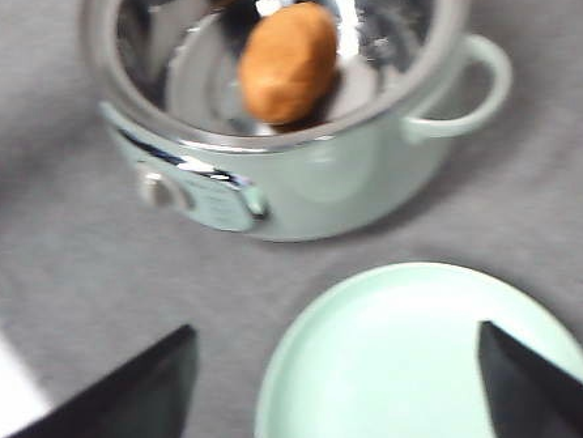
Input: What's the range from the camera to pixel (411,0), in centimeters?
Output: 39.9cm
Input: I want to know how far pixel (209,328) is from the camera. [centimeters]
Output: 41.8cm
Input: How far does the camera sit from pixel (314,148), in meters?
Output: 0.315m
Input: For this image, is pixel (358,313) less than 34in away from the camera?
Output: yes
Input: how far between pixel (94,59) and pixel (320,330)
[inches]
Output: 8.6in
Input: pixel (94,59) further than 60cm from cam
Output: no
